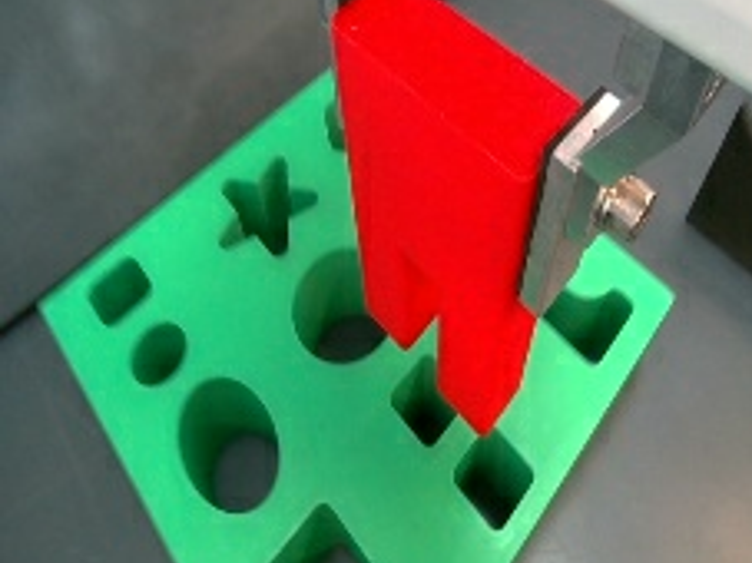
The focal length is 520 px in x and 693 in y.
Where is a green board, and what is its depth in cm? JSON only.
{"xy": [233, 309], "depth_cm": 25.7}
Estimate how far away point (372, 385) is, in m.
0.239
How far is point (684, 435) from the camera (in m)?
0.279
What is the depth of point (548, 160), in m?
0.109
